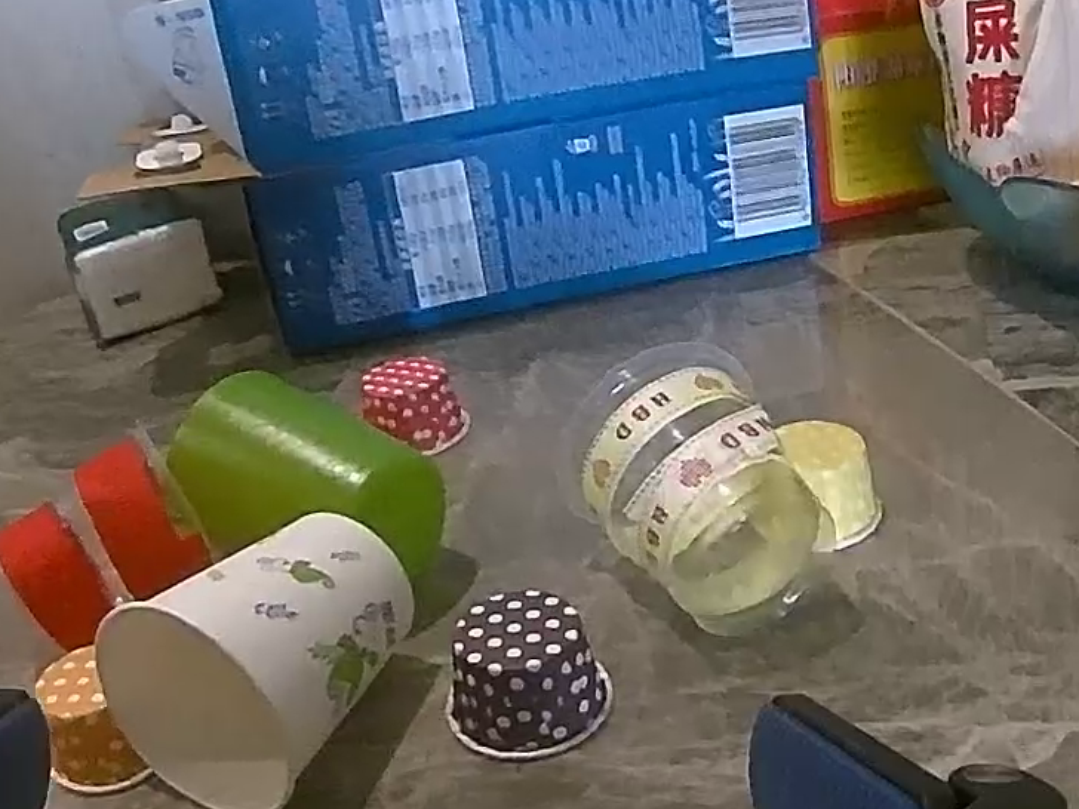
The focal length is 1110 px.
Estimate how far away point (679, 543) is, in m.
0.316
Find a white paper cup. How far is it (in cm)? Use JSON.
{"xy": [230, 679], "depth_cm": 28.0}
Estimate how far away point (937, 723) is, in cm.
27.8
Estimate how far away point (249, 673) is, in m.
0.275
